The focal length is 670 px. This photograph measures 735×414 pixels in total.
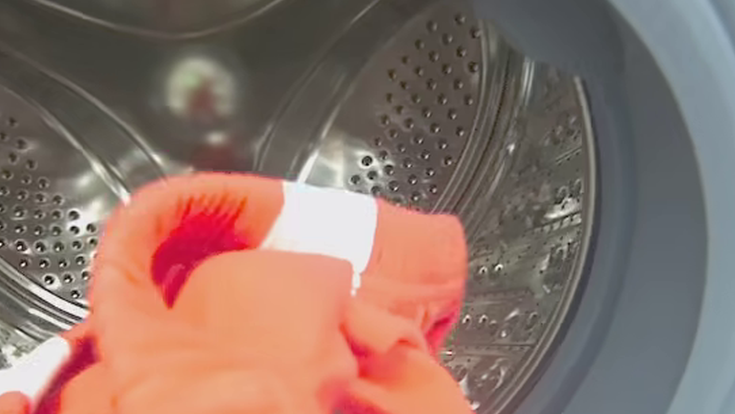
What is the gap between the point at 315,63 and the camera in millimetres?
562

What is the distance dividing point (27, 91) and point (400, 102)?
0.31 metres

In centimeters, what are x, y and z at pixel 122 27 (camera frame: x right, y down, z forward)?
(-18.8, -13.8, 50.2)

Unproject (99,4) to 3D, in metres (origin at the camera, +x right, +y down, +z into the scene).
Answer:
(-0.201, -0.153, 0.491)

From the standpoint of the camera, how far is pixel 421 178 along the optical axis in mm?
631

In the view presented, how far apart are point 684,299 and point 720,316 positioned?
0.01m

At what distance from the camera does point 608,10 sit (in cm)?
18.0

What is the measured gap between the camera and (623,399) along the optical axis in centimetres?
25.4

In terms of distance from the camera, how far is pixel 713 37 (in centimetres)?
17.8

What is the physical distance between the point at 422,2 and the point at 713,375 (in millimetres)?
414

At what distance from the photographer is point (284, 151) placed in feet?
1.91

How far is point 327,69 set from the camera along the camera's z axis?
567 mm

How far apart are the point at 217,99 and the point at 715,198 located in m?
0.42

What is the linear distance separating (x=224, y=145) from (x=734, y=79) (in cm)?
43.5

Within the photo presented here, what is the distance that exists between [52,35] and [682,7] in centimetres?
46.0

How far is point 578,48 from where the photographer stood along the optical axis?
0.704 ft

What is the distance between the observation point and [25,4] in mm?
483

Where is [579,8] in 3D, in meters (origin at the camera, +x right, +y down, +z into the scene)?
(0.055, -0.053, 0.196)
